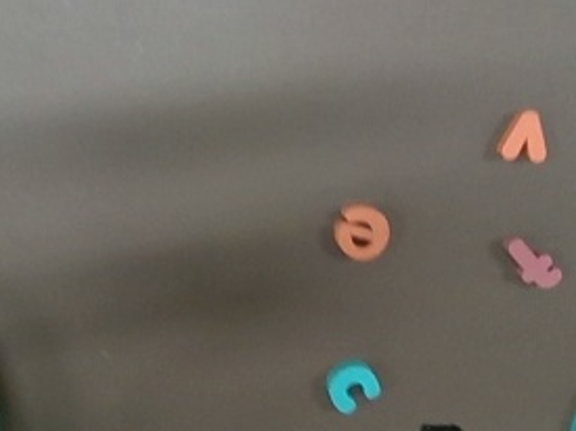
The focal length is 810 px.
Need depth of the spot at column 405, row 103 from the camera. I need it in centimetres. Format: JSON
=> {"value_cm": 38.6}
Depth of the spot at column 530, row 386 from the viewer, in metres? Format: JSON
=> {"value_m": 0.435}
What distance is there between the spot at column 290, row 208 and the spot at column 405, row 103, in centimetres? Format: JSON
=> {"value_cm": 7.4}
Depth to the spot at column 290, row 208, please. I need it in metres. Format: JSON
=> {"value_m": 0.389}
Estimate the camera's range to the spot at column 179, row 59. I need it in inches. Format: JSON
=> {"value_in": 14.3}
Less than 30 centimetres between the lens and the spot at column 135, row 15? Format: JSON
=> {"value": false}
